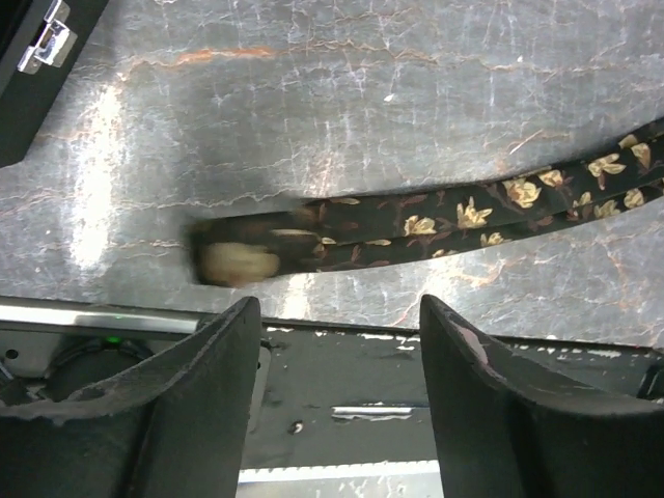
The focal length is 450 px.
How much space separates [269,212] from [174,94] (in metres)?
0.087

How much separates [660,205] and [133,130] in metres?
0.440

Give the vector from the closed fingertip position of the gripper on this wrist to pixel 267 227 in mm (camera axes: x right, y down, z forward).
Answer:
(-42, -32, 129)

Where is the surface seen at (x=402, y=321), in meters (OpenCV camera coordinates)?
(0.054, 0.056, 0.346)

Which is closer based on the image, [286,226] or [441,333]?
[441,333]

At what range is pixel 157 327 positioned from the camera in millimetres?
288

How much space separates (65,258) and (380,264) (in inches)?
7.75

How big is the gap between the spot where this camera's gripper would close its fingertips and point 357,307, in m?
0.184

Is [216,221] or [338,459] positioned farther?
[338,459]

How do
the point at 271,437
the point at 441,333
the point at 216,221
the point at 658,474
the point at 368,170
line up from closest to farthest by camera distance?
the point at 658,474 → the point at 441,333 → the point at 216,221 → the point at 368,170 → the point at 271,437

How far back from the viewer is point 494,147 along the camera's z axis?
1.079 ft

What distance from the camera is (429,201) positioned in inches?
12.28

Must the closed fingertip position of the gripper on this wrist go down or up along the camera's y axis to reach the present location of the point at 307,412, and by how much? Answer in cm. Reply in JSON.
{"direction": "down", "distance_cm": 10.4}

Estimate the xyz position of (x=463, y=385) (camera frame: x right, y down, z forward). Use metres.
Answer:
(0.027, 0.028, 0.092)

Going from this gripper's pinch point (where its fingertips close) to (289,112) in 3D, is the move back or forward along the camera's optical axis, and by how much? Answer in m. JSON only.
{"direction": "forward", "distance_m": 0.128}

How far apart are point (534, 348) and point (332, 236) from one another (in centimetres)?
23.4

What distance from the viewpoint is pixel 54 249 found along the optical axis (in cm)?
25.8

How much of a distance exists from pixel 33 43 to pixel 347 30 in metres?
0.170

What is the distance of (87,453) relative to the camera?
50 millimetres

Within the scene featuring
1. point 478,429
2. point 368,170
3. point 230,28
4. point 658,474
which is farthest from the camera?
point 368,170

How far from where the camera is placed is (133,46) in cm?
24.3

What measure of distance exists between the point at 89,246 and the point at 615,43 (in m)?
0.399

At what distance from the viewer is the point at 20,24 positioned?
0.544 feet

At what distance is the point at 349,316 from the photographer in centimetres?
33.1

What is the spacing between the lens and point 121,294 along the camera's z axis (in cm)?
27.7

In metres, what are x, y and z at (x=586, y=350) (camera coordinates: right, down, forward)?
(0.246, 0.098, 0.423)

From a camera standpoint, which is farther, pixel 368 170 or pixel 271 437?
pixel 271 437
